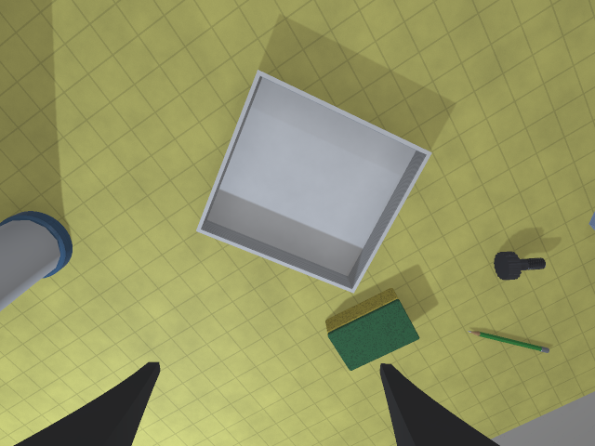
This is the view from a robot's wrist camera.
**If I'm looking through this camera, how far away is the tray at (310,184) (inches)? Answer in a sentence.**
Looking through the camera, the tray at (310,184) is about 18.6 in away.

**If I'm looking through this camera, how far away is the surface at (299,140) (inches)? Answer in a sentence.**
Looking through the camera, the surface at (299,140) is about 17.9 in away.

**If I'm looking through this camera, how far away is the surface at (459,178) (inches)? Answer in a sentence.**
Looking through the camera, the surface at (459,178) is about 18.8 in away.

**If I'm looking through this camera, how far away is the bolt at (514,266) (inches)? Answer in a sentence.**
Looking through the camera, the bolt at (514,266) is about 19.0 in away.

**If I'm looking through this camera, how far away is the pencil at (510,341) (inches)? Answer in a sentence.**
Looking through the camera, the pencil at (510,341) is about 21.8 in away.

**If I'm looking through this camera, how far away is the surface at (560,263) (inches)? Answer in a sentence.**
Looking through the camera, the surface at (560,263) is about 20.6 in away.

